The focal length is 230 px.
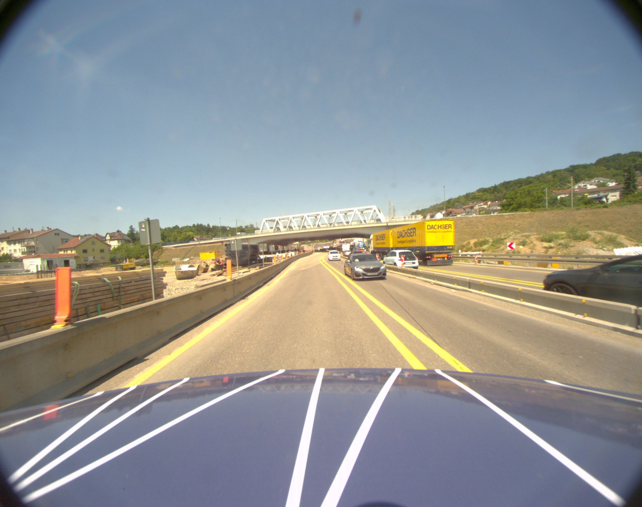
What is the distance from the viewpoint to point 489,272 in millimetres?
13964

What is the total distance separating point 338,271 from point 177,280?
14.8 meters

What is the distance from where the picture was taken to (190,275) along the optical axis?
68.3 feet

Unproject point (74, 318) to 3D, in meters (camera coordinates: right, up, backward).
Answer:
(-6.20, -1.57, -5.64)

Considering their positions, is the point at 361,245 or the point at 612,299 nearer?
the point at 612,299

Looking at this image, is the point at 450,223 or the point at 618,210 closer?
the point at 450,223

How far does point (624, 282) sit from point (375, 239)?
29.6 meters

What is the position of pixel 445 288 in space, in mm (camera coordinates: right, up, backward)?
(4862, -1288, -8907)

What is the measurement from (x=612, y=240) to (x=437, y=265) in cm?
2391

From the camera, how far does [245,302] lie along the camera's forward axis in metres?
8.54

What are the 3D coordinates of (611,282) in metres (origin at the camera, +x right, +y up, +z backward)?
(5.82, -0.53, -4.53)

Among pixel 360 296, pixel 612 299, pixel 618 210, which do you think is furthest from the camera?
pixel 618 210

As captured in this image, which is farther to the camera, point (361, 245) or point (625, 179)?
point (625, 179)

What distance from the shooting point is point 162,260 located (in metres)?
74.0

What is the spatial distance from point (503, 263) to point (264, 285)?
18.2 m

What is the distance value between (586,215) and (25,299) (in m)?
68.2

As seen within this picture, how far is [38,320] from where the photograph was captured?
498 cm

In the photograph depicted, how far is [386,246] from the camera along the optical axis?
95.2 feet

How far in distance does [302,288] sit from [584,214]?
60543 mm

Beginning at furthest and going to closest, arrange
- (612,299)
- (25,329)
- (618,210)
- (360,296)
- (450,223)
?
(618,210) > (450,223) > (360,296) > (25,329) > (612,299)

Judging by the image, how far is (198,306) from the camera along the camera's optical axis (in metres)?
5.55

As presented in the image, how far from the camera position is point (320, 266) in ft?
82.0

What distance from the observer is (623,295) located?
4288 mm
